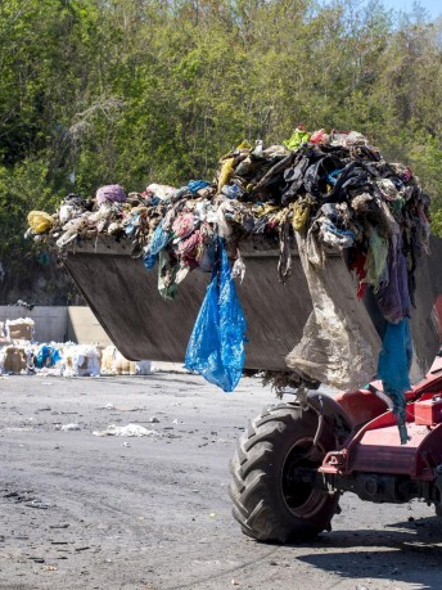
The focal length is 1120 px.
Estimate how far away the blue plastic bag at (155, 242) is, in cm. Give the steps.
Endpoints: (166, 227), (145, 268)
Physical size: about 29.0 cm
Size in pixels = sqrt((166 - 145)^2 + (268 - 227)^2) = 46 px
Distance from the camera = focal length * physical size / size in pixels = 1120 * 29.0 / 46 = 706.1 cm
